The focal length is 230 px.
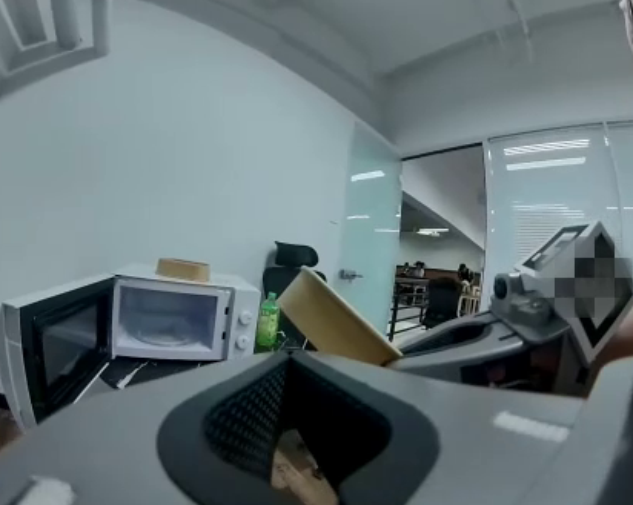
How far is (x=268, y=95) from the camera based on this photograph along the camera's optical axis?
1.41 metres

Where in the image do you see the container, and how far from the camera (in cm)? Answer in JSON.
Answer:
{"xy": [335, 321], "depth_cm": 19.6}

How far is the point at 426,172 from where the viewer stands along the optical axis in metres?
3.33

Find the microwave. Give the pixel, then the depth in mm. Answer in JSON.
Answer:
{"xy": [134, 327], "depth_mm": 615}

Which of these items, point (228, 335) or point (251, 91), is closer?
point (228, 335)

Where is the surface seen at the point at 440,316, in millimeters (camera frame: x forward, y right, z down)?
(3302, 1888, 988)

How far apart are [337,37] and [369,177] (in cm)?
168.6

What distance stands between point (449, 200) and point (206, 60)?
14.034ft

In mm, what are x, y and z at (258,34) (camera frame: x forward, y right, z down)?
(1449, -448, -1833)

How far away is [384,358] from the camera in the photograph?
6.89 inches

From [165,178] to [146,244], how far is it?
364 millimetres

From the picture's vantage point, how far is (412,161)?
3015 millimetres

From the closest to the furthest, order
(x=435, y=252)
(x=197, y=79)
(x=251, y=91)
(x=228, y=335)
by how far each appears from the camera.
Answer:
(x=228, y=335), (x=197, y=79), (x=251, y=91), (x=435, y=252)

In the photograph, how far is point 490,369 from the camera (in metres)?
0.12

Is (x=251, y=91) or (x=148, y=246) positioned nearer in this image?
(x=148, y=246)

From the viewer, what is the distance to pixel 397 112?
249.7cm

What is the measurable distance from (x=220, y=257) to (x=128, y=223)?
1.760ft

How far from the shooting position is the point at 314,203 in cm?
173.5

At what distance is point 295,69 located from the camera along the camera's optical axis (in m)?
1.72
